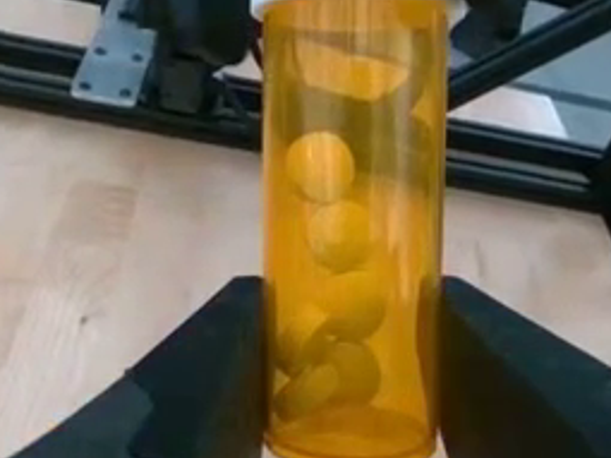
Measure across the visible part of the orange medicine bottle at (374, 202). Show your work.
Actual span ≈ 2.2 cm
Edges: (264, 202), (439, 202)
Span in the image = 439 - 264 = 175 px
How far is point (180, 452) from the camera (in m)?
0.06
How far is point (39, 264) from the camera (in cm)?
47.9
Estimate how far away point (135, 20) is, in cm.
67.7
